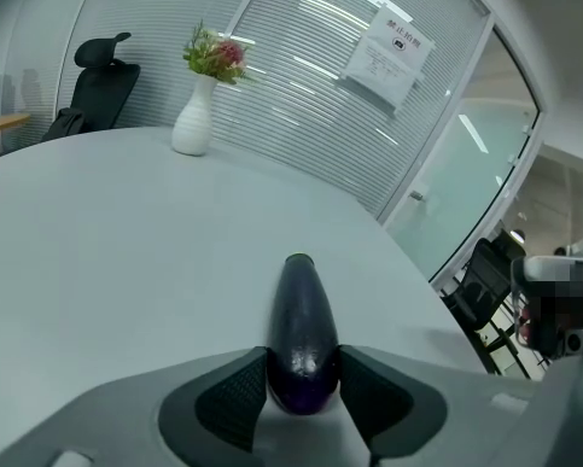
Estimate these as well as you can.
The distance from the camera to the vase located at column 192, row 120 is forty centimetres.
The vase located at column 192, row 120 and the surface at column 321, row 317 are fifty-three centimetres apart.
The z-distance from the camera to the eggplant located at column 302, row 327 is nine centimetres.
